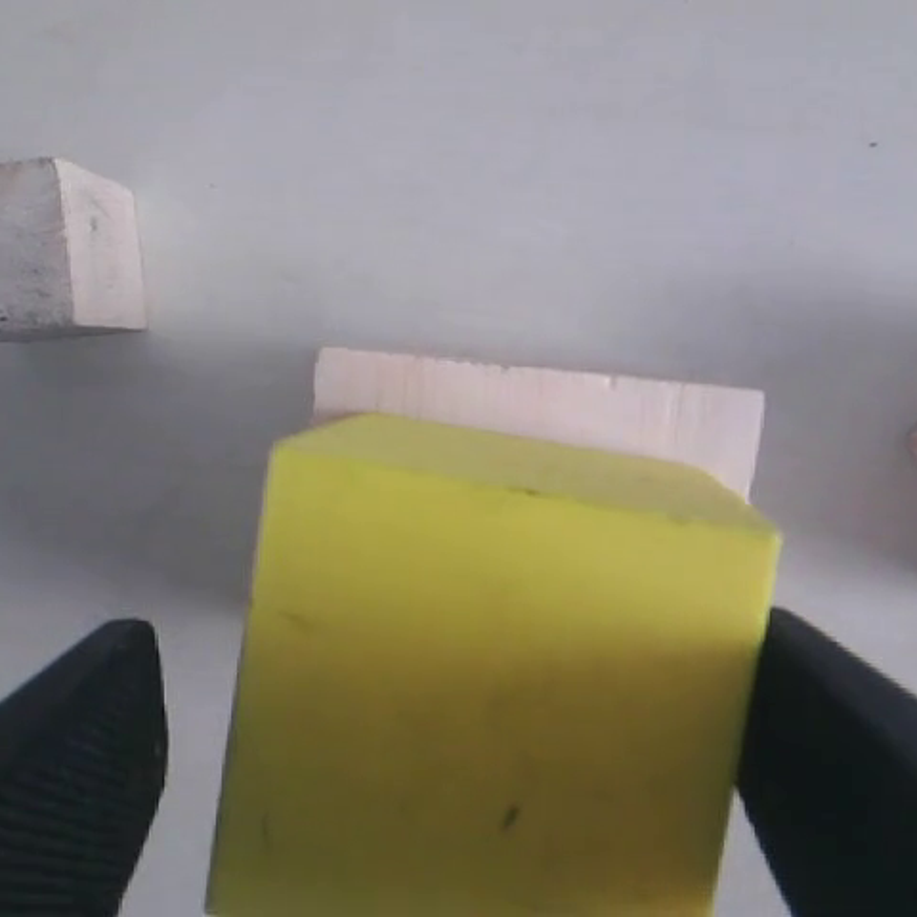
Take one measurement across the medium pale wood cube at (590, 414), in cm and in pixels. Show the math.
True span ≈ 7.9 cm
Edge pixels: (318, 365), (760, 445)
Span in pixels = √((760 − 318)² + (445 − 365)²) = 449 px
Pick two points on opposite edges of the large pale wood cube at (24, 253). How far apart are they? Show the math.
True span ≈ 3.9 cm
Edge pixels: (16, 163), (33, 336)
Span in pixels = √((33 − 16)² + (336 − 163)²) = 174 px
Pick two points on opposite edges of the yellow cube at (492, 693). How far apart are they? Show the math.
True span ≈ 5.8 cm
Edge pixels: (244, 657), (742, 731)
Span in pixels = √((742 − 244)² + (731 − 657)²) = 503 px
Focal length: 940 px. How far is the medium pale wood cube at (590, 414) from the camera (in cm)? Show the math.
Distance = focal length × true span / span in pixels = 940 × 7.9 / 449 = 16.5 cm
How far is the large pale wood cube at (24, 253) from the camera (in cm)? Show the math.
Distance = focal length × true span / span in pixels = 940 × 3.9 / 174 = 21.1 cm
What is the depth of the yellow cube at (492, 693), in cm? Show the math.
Distance = focal length × true span / span in pixels = 940 × 5.8 / 503 = 10.8 cm
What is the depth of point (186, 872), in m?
0.270
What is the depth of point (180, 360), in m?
0.258
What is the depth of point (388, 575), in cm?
11.0
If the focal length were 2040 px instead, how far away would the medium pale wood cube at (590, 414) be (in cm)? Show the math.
Distance = focal length × true span / span in pixels = 2040 × 7.9 / 449 = 35.9 cm
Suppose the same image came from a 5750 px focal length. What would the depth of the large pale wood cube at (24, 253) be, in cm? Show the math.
Distance = focal length × true span / span in pixels = 5750 × 3.9 / 174 = 128.9 cm
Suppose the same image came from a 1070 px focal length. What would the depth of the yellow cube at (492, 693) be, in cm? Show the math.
Distance = focal length × true span / span in pixels = 1070 × 5.8 / 503 = 12.3 cm
